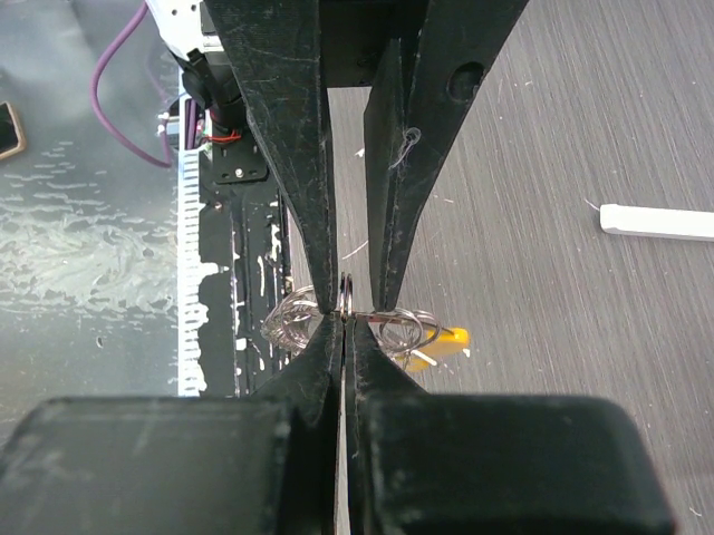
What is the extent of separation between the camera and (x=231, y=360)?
0.498m

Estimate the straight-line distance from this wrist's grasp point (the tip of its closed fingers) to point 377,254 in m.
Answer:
0.028

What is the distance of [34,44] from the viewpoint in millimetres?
628

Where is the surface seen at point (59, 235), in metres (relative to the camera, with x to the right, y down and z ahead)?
(-0.367, -0.046, 0.546)

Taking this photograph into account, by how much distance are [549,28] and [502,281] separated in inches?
14.69

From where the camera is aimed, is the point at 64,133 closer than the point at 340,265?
No

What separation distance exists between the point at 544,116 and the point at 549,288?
229mm

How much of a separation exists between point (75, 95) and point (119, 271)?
10.83 inches

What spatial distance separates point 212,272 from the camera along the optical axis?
52.6 cm

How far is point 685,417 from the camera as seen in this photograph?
46.2cm

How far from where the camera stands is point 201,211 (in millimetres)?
546

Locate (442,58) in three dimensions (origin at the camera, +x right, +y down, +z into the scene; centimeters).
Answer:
(1.9, -4.5, 9.2)

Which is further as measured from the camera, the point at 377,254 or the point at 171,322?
the point at 171,322

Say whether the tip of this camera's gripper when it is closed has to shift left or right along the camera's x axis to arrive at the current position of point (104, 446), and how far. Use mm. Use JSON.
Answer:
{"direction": "left", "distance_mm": 16}

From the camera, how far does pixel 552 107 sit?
0.567m

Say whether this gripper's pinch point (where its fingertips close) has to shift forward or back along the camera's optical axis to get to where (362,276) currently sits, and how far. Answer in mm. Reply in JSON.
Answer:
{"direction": "forward", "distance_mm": 369}

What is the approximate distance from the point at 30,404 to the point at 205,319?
21.7 centimetres

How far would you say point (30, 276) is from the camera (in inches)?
21.00

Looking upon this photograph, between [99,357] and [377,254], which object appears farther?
[99,357]

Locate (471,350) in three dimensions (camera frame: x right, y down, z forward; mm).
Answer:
(135, 87, 490)

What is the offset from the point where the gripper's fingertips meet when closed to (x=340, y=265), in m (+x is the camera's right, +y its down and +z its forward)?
(-0.010, -0.026, 0.375)

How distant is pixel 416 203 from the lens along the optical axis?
0.121 m

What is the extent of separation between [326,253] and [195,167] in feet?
1.620

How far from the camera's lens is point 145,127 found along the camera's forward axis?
0.584 m

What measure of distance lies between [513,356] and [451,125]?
16.97 inches

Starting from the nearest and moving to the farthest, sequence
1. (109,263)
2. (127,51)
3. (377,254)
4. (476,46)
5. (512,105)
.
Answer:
(476,46), (377,254), (109,263), (512,105), (127,51)

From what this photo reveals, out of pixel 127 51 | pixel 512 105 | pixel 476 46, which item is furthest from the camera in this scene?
pixel 127 51
